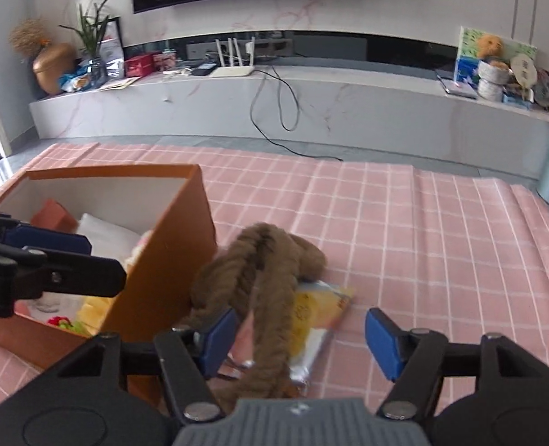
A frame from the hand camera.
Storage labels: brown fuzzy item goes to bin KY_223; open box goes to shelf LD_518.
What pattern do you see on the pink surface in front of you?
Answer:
It has a grid of pale lines that looks like tiles.
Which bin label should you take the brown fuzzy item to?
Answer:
The brown fuzzy item should go to bin KY_223.
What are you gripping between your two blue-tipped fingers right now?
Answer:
Nothing; the fingers are open
Quick one: the spot at (316, 318) nearer the lens than the long white TV bench at (352, 107)?
Answer:
Yes.
depth from camera for the spot at (177, 97)
Use a full sentence.
Answer:
Seen from the camera, the spot at (177, 97) lies at a depth of 1572 mm.
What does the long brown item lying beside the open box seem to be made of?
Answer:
Soft, fuzzy fabric
Depth of the router at (235, 67) from the viewer? Use a full sentence.
Answer:
The z-distance from the camera to the router at (235, 67) is 1535 mm.
How far back is the spot at (205, 134) relative to the spot at (346, 263), as seen by the camera? Use a full sentence.
Answer:
The depth gap between the spot at (346, 263) and the farther spot at (205, 134) is 1289 mm.
